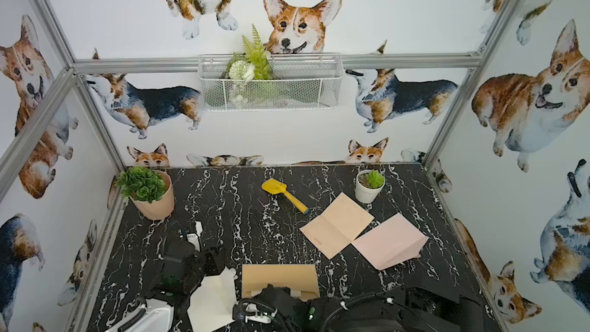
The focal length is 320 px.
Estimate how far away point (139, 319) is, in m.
0.55
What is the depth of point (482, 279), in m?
1.00
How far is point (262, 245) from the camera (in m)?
1.02
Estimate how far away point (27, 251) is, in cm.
75.2
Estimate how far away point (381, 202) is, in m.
1.14
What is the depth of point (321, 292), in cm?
91.8
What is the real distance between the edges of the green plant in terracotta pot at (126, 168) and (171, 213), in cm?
18.9
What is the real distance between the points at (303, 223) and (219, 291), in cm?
34.9
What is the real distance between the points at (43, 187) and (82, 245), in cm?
25.9
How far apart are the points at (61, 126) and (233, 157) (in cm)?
57.1
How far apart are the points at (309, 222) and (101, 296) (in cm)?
66.4
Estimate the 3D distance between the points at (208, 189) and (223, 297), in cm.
42.4
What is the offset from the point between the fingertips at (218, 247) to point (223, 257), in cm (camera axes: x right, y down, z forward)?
1.9, 1.7, -4.6
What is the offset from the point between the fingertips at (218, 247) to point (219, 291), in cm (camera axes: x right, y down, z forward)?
-0.2, 13.2, 4.3
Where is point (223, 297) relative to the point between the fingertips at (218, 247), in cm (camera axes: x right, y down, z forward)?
1.3, 14.1, 1.1
